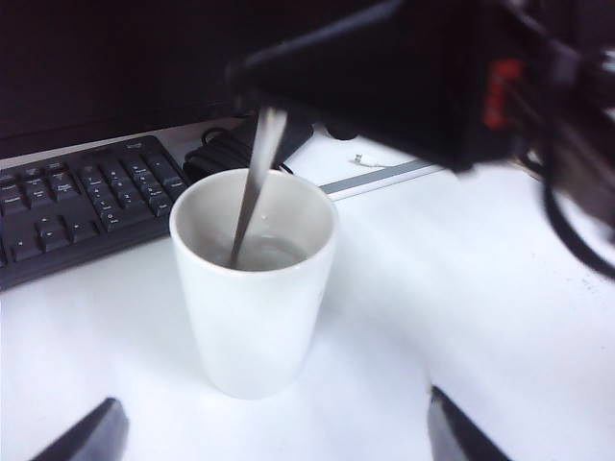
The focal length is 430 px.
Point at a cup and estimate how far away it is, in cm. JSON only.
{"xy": [254, 279], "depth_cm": 18.3}
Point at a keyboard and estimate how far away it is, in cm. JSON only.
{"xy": [87, 202], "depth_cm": 34.4}
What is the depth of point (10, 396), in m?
0.255
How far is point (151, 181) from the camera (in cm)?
37.4
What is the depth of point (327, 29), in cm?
13.3
